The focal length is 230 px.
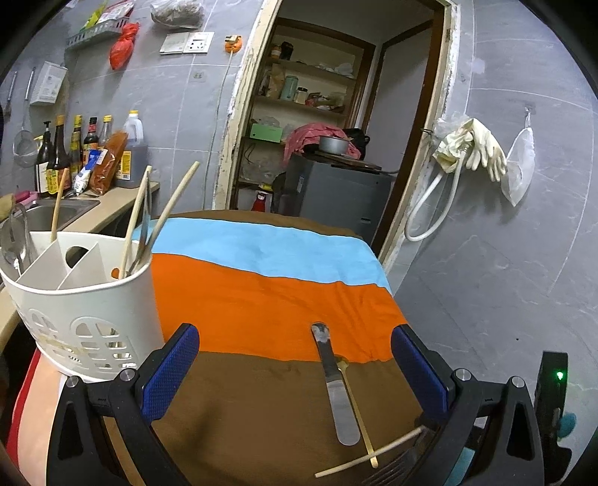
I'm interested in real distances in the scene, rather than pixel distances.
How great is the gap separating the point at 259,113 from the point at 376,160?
41.79 inches

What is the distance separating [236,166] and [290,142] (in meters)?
1.087

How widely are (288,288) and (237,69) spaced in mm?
674

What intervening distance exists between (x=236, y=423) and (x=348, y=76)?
2.246 meters

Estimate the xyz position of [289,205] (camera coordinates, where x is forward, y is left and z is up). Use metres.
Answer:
(1.392, 0.037, 0.343)

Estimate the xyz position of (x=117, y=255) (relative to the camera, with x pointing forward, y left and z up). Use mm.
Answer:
(141, 138, 4)

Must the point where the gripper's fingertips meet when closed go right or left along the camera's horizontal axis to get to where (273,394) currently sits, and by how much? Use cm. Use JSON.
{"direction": "left", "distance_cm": 2.0}

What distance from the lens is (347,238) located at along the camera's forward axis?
19.82 inches

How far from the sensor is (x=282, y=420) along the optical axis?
0.555ft

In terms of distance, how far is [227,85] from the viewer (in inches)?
21.11

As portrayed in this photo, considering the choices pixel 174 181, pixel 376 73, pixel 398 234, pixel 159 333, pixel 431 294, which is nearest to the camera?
pixel 159 333

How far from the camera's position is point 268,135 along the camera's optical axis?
163.5cm

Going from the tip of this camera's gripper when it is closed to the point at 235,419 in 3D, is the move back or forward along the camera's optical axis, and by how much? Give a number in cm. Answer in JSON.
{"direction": "forward", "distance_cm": 2.9}

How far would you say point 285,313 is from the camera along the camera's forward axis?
0.297m

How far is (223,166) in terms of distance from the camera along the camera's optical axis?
0.686 metres

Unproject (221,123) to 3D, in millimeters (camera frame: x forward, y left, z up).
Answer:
(603, 230, 430)

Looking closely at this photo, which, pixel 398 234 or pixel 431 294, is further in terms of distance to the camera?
pixel 398 234

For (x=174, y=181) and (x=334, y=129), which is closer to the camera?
(x=174, y=181)

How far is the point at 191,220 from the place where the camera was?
42.7 cm

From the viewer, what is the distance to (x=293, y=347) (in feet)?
0.825

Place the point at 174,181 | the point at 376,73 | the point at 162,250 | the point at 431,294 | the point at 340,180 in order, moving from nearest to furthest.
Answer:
1. the point at 162,250
2. the point at 174,181
3. the point at 431,294
4. the point at 340,180
5. the point at 376,73

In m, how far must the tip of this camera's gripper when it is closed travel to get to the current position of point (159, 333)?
0.113

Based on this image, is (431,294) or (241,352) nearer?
(241,352)

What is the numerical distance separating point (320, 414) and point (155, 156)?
2.682 ft

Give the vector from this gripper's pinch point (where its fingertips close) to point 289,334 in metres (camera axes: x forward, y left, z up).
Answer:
(0.137, 0.007, -0.053)

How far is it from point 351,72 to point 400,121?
86.5 centimetres

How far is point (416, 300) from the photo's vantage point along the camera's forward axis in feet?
2.918
